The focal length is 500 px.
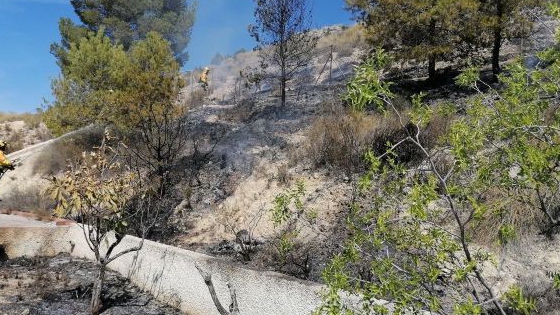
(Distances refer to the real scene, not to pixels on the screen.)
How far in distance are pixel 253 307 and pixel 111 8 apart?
77.5ft

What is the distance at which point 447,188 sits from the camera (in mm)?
2743

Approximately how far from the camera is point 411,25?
1340cm

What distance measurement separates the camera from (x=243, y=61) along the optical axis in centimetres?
4573

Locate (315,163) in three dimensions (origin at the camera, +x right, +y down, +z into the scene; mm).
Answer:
(770, 130, 10824)

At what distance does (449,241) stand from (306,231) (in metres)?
5.65

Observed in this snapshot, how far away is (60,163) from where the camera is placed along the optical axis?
17566 mm

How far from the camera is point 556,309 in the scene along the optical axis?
5.05 meters

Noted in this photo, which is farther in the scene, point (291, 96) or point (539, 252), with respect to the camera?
point (291, 96)

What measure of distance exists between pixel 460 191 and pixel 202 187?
955 cm

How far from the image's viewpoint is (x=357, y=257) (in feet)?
10.3

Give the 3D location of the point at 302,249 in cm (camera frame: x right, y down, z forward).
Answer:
(35, 144, 781)

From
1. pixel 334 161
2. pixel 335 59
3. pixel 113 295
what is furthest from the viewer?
pixel 335 59

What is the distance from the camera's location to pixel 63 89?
18.4 m

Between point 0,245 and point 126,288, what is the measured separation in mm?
3079

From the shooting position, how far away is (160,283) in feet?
24.3

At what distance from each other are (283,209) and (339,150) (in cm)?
660

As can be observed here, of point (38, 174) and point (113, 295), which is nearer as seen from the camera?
point (113, 295)

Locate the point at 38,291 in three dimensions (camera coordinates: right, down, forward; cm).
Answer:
(-365, 202, 749)

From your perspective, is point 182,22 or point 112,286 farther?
point 182,22

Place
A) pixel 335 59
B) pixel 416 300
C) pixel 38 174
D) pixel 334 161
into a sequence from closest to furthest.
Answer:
pixel 416 300
pixel 334 161
pixel 38 174
pixel 335 59

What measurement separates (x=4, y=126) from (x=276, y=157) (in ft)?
73.8

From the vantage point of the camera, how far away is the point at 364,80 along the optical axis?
2973 millimetres
